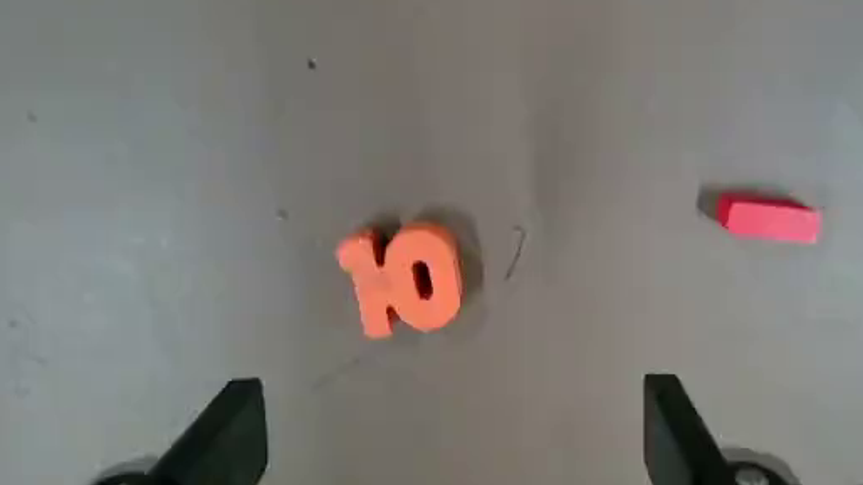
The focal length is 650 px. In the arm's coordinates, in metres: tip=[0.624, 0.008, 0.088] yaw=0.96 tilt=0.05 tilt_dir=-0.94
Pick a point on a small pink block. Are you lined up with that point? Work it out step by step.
Small pink block: at (779, 220)
Going straight down, the gripper lands at: (477, 266)
Gap right in the picture: about 0.103 m
Gap up in the picture: about 0.020 m
Picture right, in the arm's axes = (cos(yaw), sin(yaw)) = (cos(0.96), sin(0.96)) = (0.574, 0.819)
Picture up, in the arm's axes = (-sin(yaw), cos(yaw)) = (-0.819, 0.574)
Move = gap right * picture right + gap up * picture up = 0.103 * (0.574, 0.819) + 0.020 * (-0.819, 0.574) = (0.043, 0.096) m
Target = tip + move = (0.624, 0.008) + (0.043, 0.096) = (0.667, 0.104) m
Length of the move = sqrt(0.043^2 + 0.096^2) = 0.105 m
Lined up (within 0.02 m)? 0.105 >= 0.02, so no
